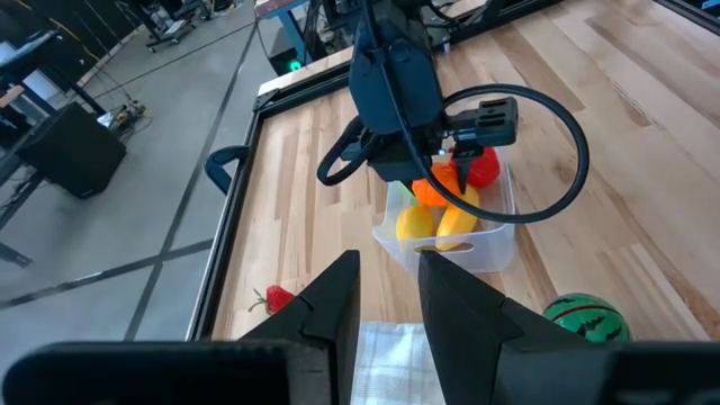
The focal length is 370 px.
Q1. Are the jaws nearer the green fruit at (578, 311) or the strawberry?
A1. green fruit

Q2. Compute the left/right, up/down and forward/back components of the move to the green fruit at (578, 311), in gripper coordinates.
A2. right 15.1 cm, down 11.1 cm, forward 13.2 cm

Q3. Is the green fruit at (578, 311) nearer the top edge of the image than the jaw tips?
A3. no

